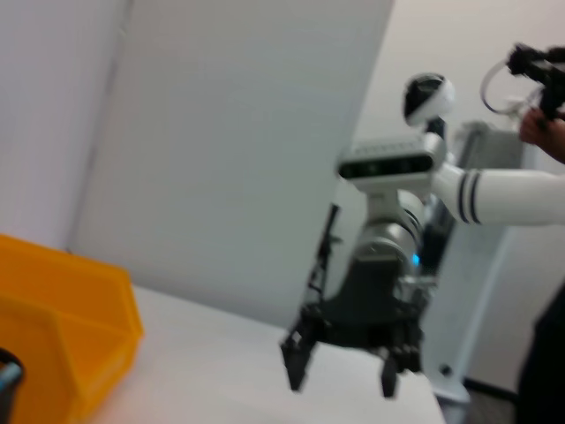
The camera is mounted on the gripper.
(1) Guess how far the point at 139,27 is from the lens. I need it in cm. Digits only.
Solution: 85.9
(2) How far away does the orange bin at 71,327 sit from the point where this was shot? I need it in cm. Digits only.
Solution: 54.2
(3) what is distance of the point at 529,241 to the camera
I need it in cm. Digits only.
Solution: 275.1
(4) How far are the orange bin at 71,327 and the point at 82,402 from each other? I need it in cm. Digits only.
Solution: 13.0
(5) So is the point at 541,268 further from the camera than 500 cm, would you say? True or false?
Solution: False.
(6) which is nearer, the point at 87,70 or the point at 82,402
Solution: point at 82,402
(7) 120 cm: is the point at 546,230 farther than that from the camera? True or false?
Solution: True.
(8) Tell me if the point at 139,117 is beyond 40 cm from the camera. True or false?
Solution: True.
